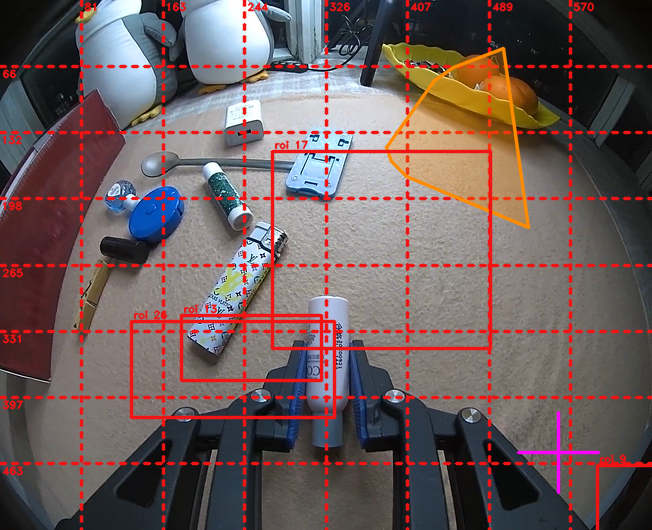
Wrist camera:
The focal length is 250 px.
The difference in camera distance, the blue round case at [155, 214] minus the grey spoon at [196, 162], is -3.6 cm.
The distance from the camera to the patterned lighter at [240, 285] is 13.2 cm.
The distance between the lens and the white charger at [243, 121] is 17.8 cm.
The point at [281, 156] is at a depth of 18.8 cm.
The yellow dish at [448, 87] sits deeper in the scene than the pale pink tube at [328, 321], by 8.3 cm.
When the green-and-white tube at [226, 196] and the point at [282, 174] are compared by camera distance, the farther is the point at [282, 174].
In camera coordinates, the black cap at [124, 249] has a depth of 13.9 cm.
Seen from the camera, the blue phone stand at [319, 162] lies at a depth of 17.6 cm.
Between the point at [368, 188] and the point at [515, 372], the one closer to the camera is the point at [515, 372].
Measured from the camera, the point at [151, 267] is 14.9 cm away.
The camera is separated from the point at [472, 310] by 13.9 cm.
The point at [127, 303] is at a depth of 13.8 cm.
